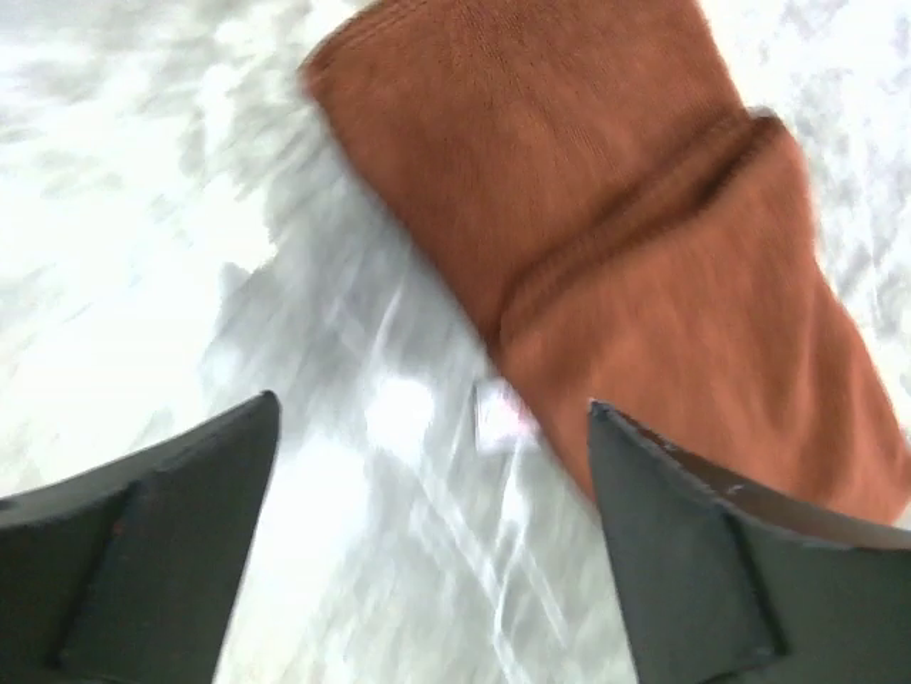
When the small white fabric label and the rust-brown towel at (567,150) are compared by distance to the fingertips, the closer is the small white fabric label.
